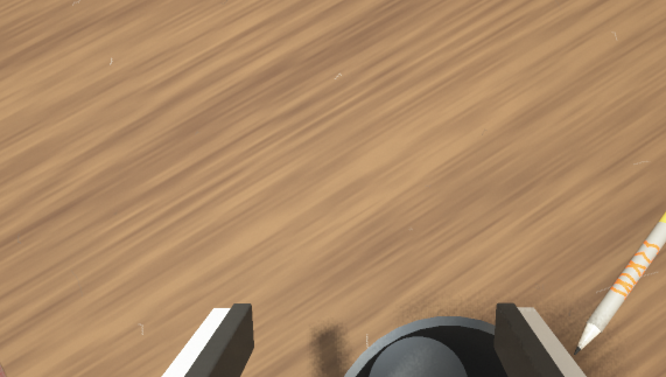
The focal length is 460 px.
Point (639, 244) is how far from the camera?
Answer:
approx. 9.2 inches
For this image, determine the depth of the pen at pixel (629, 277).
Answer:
approx. 8.8 inches
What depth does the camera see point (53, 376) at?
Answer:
approx. 9.4 inches
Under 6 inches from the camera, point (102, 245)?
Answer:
no
